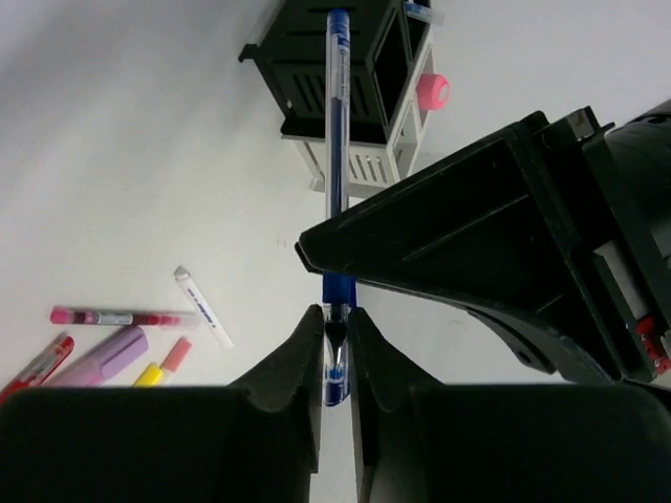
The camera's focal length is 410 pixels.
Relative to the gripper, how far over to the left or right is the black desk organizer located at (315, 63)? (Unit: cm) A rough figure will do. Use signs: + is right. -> -2
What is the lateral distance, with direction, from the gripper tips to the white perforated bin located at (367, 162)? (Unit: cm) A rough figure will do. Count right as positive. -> 3
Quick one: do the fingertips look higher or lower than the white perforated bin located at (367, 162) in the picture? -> lower
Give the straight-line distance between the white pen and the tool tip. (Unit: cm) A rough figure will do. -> 29
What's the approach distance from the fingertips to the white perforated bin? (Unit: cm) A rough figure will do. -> 32
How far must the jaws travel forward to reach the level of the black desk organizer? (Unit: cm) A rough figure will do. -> 30
